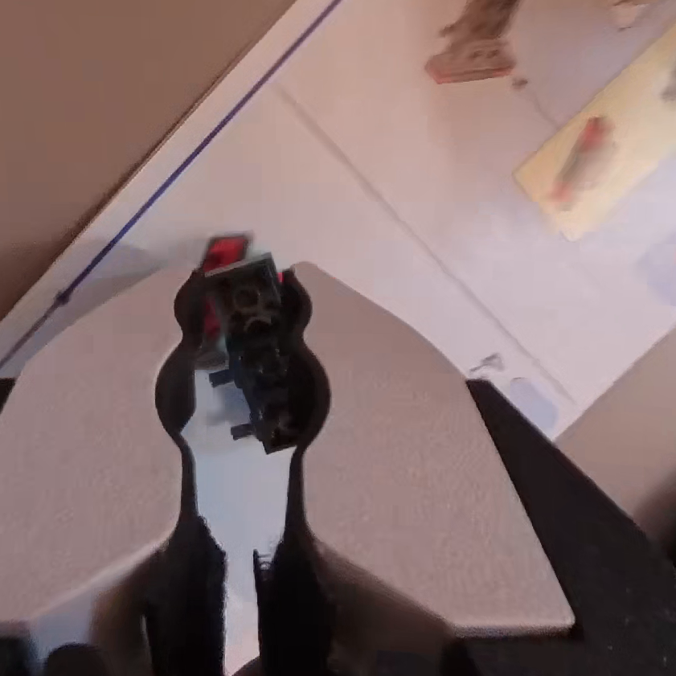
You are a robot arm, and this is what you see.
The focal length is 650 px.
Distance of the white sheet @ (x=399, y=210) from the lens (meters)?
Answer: approx. 0.16 meters
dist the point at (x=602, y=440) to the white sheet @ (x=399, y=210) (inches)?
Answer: approx. 3 inches
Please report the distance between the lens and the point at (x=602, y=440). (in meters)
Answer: approx. 0.19 meters
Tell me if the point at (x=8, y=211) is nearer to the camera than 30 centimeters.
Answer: yes
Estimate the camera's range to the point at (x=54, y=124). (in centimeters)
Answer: approx. 14 centimeters
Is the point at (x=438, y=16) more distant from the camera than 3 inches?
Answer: yes
